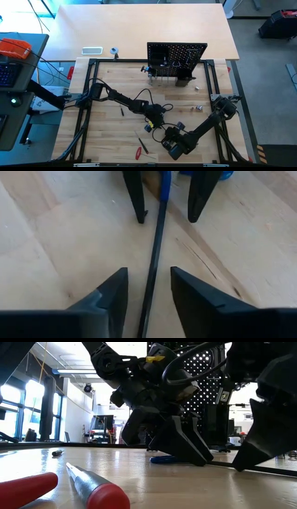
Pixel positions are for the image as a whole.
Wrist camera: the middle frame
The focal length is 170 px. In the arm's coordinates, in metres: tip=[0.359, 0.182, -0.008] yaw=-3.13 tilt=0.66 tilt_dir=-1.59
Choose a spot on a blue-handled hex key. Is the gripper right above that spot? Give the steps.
Blue-handled hex key: pixel (154, 250)
Spot straight below the gripper: (150, 274)
Offset right in the picture: about 0.003 m
Offset up in the picture: about 0.017 m
Picture right, in the arm's axes = (cos(yaw), sin(yaw)) = (cos(-3.13), sin(-3.13)) = (-1.000, -0.012)
Picture up, in the arm's axes = (-sin(yaw), cos(yaw)) = (0.012, -1.000)
Move = offset right * picture right + offset up * picture up = 0.003 * (-1.000, -0.012) + 0.017 * (0.012, -1.000) = (-0.003, -0.017) m
Target = tip + move = (0.359, 0.182) + (-0.003, -0.017) = (0.356, 0.165) m
Length of the move = sqrt((-0.003)^2 + (-0.017)^2) = 0.017 m
Lined up (within 0.02 m)? 0.017 < 0.02, so yes
